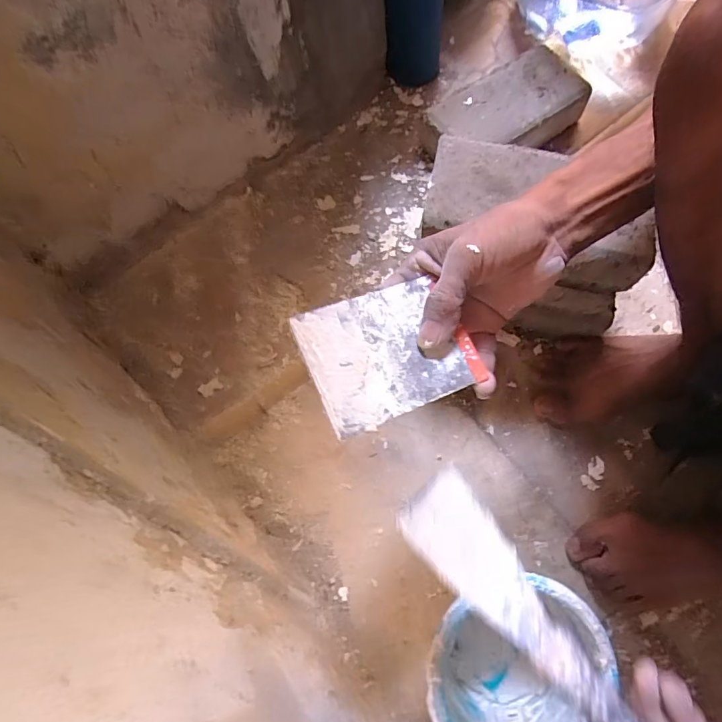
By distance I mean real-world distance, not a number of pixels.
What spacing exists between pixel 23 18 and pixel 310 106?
0.307m

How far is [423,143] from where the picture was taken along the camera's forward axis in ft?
2.108

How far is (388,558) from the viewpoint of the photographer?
51.6 centimetres

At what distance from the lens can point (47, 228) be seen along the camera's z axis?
543mm

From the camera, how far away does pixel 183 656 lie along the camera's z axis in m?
0.311

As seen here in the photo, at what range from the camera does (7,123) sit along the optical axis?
0.449 m

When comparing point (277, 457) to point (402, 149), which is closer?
point (277, 457)

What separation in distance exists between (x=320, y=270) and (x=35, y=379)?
319 millimetres

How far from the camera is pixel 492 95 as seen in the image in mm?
592

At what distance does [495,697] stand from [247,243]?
1.884 ft

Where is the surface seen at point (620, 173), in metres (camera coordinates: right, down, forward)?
(0.177, -0.128, 0.298)

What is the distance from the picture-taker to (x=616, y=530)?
45.8cm

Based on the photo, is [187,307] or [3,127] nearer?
[3,127]

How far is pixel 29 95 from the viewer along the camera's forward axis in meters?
0.439

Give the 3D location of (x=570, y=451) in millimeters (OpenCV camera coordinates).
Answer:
(242, 101, 523)

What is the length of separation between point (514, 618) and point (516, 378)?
31.9 cm

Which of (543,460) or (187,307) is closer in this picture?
(543,460)

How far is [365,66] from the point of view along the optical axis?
2.190ft

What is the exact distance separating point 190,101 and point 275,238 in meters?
0.175

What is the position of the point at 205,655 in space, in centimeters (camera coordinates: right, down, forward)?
(-9.4, 18.5, 33.0)

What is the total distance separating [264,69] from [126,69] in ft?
0.490

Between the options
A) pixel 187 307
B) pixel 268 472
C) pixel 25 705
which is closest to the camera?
pixel 25 705

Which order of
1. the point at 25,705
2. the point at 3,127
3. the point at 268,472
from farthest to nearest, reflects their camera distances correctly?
the point at 268,472 → the point at 3,127 → the point at 25,705
